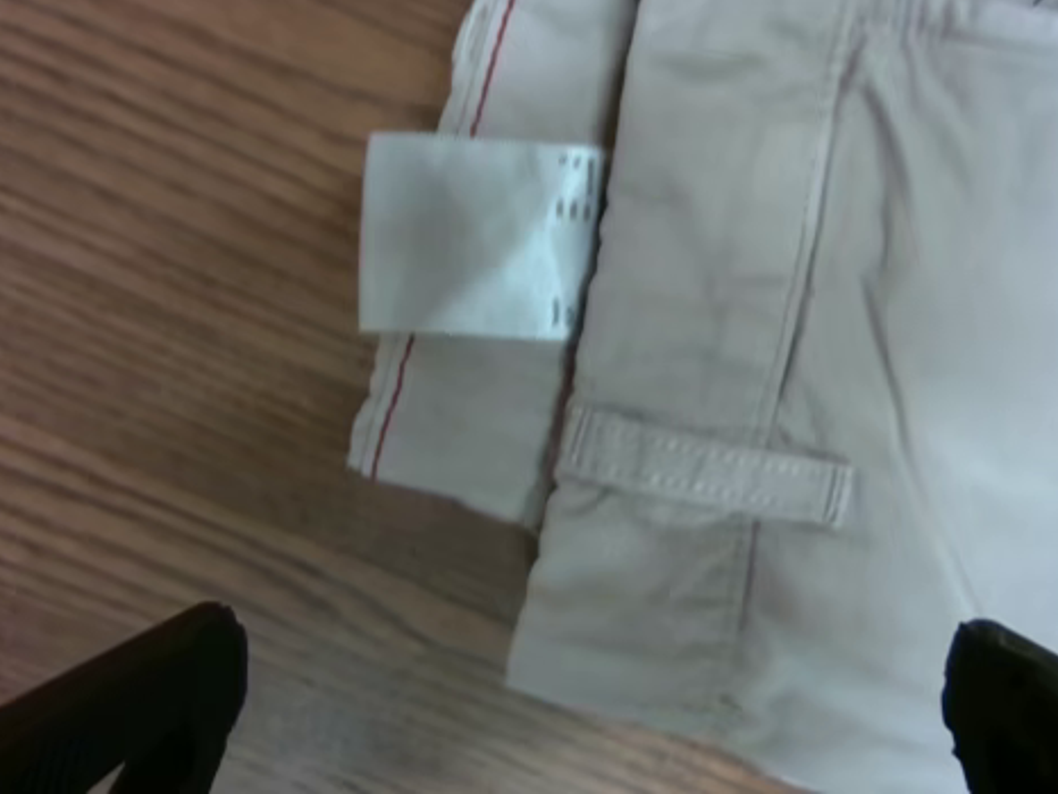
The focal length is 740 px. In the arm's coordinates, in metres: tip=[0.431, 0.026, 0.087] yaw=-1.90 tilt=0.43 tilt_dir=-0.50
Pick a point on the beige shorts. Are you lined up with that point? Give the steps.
Beige shorts: at (943, 411)
Spot straight below the gripper: (568, 512)
Error right in the image ≈ 0.097 m
Error up in the image ≈ 0.026 m
Image right, in the arm's axes = (cos(yaw), sin(yaw)) = (cos(-1.90), sin(-1.90)) = (-0.323, -0.946)
Image up, in the arm's axes = (-sin(yaw), cos(yaw)) = (0.946, -0.323)
Move = error right · image right + error up · image up = 0.097 · (-0.323, -0.946) + 0.026 · (0.946, -0.323) = (-0.007, -0.100) m
Target = tip + move = (0.431, 0.026) + (-0.007, -0.100) = (0.424, -0.074) m
Distance to move = √((-0.007)² + (-0.100)²) = 0.100 m
Lined up (within 0.02 m)? 0.100 ≥ 0.02, so no
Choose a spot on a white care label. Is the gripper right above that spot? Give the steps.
White care label: at (484, 205)
Spot straight below the gripper: (568, 512)
Error right in the image ≈ -0.020 m
Error up in the image ≈ 0.074 m
Image right, in the arm's axes = (cos(yaw), sin(yaw)) = (cos(-1.90), sin(-1.90)) = (-0.323, -0.946)
Image up, in the arm's axes = (-sin(yaw), cos(yaw)) = (0.946, -0.323)
Move = error right · image right + error up · image up = -0.020 · (-0.323, -0.946) + 0.074 · (0.946, -0.323) = (0.076, -0.005) m
Target = tip + move = (0.431, 0.026) + (0.076, -0.005) = (0.507, 0.021) m
Distance to move = √(0.076² + (-0.005)²) = 0.076 m
Lined up (within 0.02 m)? 0.076 ≥ 0.02, so no
